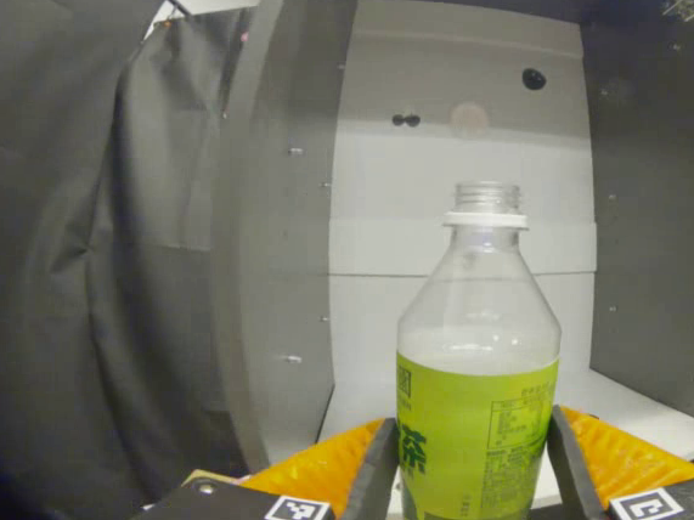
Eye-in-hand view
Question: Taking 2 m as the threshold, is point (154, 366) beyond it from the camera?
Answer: no

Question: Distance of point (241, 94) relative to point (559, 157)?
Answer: 0.459 m

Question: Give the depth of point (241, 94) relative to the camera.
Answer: 0.179 m

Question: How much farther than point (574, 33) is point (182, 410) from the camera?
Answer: 0.359 m

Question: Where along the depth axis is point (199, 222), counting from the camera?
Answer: 0.858 m

